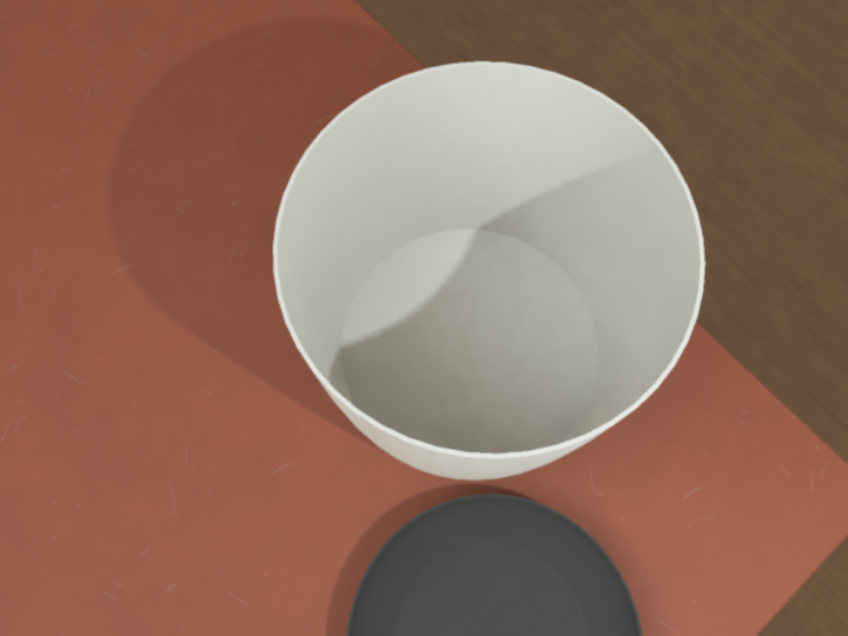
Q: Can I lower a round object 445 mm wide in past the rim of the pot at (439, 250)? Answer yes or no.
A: No.
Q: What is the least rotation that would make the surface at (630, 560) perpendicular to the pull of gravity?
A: ~0°.
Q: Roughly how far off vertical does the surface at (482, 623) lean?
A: ~90°.
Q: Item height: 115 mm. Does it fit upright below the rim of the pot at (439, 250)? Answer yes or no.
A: Yes.
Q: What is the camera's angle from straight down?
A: ~18°.
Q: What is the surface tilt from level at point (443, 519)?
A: ~37°.
